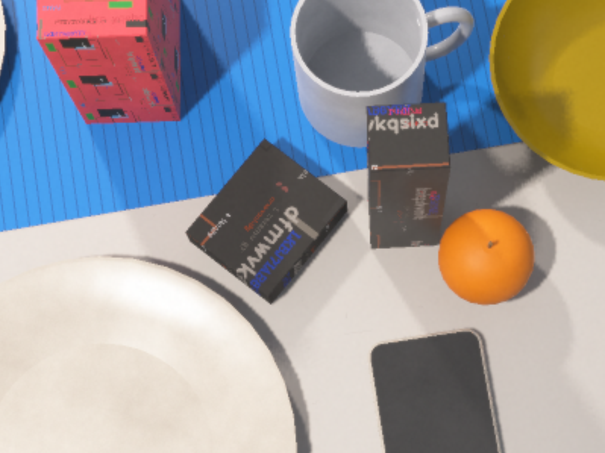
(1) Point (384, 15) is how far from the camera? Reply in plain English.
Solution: It's roughly 1.062 m from the lens.
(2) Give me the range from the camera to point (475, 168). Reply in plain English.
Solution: It's about 1.078 m away.
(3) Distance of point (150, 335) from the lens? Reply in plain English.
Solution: I'd estimate 1.053 m.
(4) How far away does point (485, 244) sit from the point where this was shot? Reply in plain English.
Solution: 1.004 m, roughly.
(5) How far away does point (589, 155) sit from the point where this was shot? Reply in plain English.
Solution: It's about 1.061 m away.
